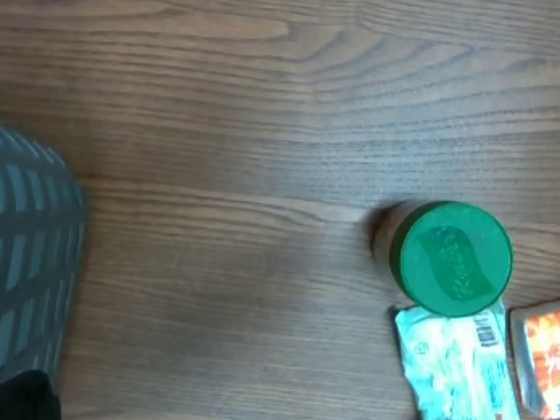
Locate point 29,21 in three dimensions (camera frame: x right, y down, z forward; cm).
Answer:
(-17.2, -13.0, 37.2)

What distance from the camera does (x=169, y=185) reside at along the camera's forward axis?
1.225 feet

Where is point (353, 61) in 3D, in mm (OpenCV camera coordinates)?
(52, -105, 370)

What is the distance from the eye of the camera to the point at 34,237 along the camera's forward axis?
252 mm

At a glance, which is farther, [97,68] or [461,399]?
[97,68]

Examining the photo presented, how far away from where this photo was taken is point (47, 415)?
0.094 m

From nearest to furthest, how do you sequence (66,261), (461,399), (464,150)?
(66,261)
(461,399)
(464,150)

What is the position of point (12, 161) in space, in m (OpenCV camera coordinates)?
(-0.114, -0.021, 0.230)

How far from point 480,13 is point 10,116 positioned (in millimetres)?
339

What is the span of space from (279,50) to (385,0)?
0.084 m

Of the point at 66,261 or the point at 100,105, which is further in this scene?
the point at 100,105

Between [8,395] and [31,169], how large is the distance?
19.1 centimetres

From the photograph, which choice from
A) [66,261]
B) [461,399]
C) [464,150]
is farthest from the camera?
[464,150]

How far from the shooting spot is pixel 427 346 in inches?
13.81

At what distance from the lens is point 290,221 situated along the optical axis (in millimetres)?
373

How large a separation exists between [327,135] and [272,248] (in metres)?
0.089

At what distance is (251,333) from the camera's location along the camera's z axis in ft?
1.234

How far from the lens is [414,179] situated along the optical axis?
37.1cm

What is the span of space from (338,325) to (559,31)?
26.7cm

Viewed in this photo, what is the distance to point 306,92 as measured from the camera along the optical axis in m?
0.371

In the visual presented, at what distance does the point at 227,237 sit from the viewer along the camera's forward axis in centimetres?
37.4

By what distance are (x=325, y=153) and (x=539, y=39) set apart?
177 mm
